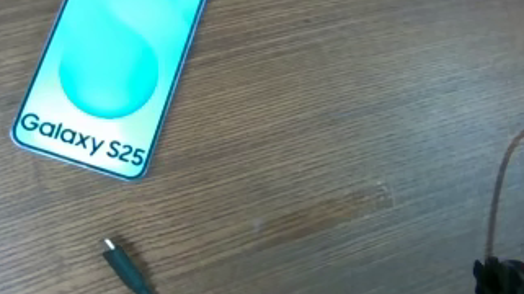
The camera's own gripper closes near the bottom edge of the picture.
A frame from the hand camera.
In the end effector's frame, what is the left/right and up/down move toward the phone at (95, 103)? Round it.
It's 8cm to the left and 5cm down.
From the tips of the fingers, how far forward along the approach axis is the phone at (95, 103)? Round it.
17cm more.
